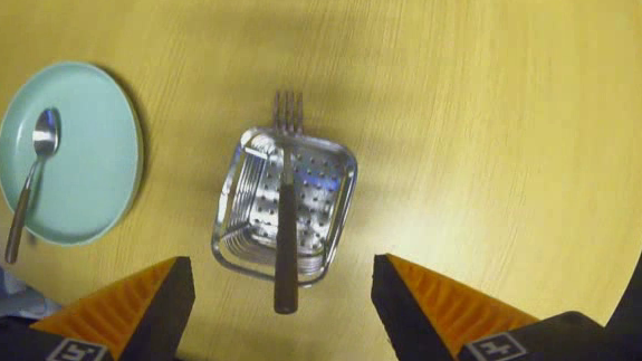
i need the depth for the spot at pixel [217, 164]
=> 31.7 centimetres
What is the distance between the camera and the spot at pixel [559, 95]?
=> 30.9 centimetres
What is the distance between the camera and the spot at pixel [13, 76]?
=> 32.8 centimetres
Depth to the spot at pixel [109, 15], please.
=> 32.6 centimetres
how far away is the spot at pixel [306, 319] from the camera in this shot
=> 31.3 centimetres
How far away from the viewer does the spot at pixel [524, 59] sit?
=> 31.1 centimetres
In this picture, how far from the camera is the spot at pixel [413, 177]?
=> 31.3 centimetres
